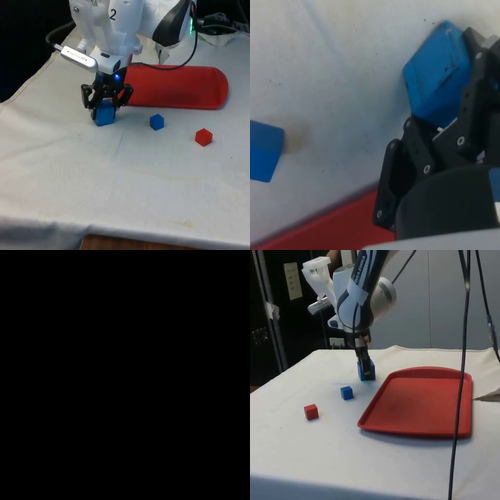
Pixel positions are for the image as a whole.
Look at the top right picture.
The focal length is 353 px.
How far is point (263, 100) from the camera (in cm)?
25.1
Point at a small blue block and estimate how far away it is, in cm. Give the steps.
Pixel: (257, 150)
Opposite edges: (250, 178), (266, 124)
Span in the image = √((266 - 250)² + (178 - 124)²) = 56 px
Real span ≈ 4.0 cm
Distance from the camera = focal length · real span / span in the image = 353 · 4.0 / 56 = 25.2 cm
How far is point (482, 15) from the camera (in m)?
0.245
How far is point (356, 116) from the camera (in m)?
0.273
